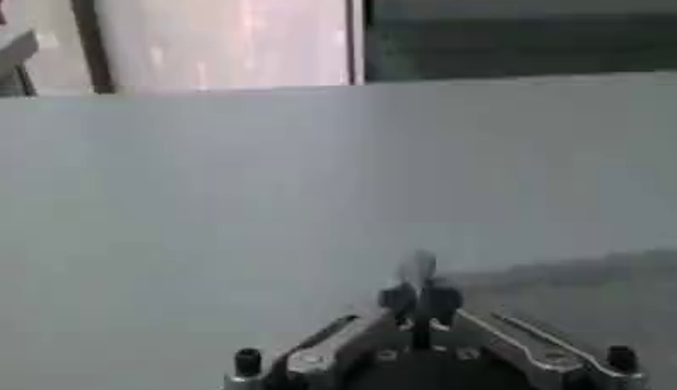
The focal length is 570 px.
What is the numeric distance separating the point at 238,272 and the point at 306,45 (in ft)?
4.453

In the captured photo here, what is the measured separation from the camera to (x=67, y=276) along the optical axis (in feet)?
0.824

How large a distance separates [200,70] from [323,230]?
55.88 inches

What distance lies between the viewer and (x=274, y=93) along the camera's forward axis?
1.362 ft

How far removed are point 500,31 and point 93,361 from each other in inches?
48.69

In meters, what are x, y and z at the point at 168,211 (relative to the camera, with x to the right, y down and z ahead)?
(-0.084, 0.008, 0.289)

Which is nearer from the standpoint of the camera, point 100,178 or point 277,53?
point 100,178

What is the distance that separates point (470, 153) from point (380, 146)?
0.178 feet

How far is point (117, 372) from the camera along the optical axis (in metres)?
0.206

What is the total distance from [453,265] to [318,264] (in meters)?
0.058

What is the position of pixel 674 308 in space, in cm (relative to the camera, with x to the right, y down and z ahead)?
(13.2, 4.5, 21.3)

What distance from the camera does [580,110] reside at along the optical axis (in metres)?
0.370

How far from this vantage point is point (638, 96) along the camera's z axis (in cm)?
38.7

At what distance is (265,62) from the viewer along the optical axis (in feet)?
5.121

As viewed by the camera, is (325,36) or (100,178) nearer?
(100,178)

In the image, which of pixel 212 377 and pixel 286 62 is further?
pixel 286 62

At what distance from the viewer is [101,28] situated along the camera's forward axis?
1530 millimetres

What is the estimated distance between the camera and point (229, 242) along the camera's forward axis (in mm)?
265

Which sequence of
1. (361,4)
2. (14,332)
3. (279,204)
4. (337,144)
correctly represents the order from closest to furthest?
(14,332) → (279,204) → (337,144) → (361,4)

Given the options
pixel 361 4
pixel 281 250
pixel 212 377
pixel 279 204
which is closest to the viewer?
pixel 212 377

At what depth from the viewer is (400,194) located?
0.293 meters

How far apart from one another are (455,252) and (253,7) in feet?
4.483

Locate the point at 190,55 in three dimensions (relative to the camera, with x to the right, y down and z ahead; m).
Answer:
(-0.404, -0.385, 1.565)
